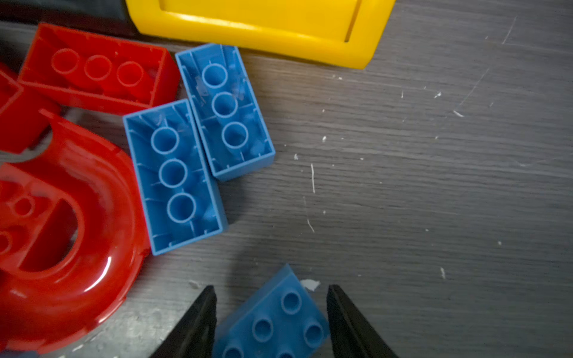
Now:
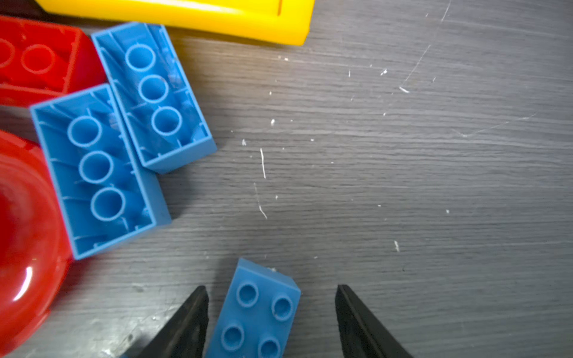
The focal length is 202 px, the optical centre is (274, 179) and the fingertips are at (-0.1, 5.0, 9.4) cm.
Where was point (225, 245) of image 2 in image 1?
[273, 253]
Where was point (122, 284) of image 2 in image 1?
[180, 279]
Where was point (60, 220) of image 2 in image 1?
[141, 218]
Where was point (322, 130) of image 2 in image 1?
[372, 150]
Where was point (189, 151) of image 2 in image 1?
[253, 165]
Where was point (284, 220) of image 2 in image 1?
[330, 235]
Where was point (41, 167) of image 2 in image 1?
[124, 169]
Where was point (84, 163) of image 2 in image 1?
[162, 169]
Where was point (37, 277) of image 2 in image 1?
[114, 265]
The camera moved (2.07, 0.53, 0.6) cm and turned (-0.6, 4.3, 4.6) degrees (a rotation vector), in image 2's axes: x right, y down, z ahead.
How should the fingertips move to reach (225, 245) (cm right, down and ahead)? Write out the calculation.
Match in image 1: (273, 253)
Lens distortion: small
Corrected for the turn = (273, 253) rotated by (0.6, -4.3, -4.6) degrees = (264, 251)
Shift in x = 264 − 225 = 39 px
Pixels from centre = 264 − 274 = -10 px
Depth = (focal length × move right − pixels from centre × move ahead) ÷ shift = (202 × 2.07 − (-10) × 0.6) ÷ 39 = (418.14 − (-6)) ÷ 39 = 424.14 ÷ 39 = 10.9 cm
Right of the camera ≈ -2.7 cm
Down from the camera ≈ 3.3 cm
Offset = (right, down, depth) − fingertips = (-2.7, 3.3, 10.9) − (-0.1, 5.0, 9.4) = (-2.6, -1.7, 1.5) cm
Between the fingers? no
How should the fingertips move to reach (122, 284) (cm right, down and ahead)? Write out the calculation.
Match in image 1: (180, 279)
Lens distortion: small
Corrected for the turn = (180, 279) rotated by (0.6, -4.3, -4.6) degrees = (170, 288)
Shift in x = 170 − 122 = 48 px
Pixels from centre = 170 − 274 = -104 px
Depth = (focal length × move right − pixels from centre × move ahead) ÷ shift = (202 × 2.07 − (-104) × 0.6) ÷ 48 = (418.14 − (-62.4)) ÷ 48 = 480.54 ÷ 48 = 10.0 cm
Right of the camera ≈ -7.6 cm
Down from the camera ≈ 4.9 cm
Offset = (right, down, depth) − fingertips = (-7.6, 4.9, 10.0) − (-0.1, 5.0, 9.4) = (-7.5, -0.1, 0.6) cm
Between the fingers? no
